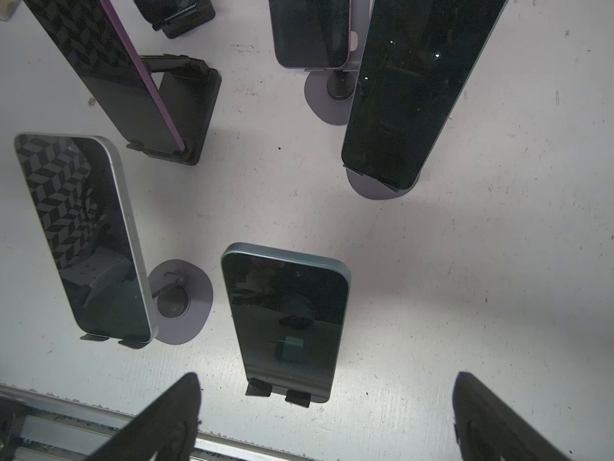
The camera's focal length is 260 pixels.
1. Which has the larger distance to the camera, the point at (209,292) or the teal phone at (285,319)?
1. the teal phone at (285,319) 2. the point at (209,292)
2
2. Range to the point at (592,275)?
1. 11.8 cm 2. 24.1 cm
2
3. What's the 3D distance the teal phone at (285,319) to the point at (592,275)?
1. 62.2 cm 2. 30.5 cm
2
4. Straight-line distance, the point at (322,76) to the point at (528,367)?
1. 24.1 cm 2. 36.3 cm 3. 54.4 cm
2
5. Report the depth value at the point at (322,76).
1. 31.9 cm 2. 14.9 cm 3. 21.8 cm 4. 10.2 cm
1
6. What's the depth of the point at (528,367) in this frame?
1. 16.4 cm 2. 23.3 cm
2
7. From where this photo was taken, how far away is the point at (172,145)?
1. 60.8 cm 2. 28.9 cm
2
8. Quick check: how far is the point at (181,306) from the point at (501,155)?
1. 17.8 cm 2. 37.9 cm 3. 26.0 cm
2
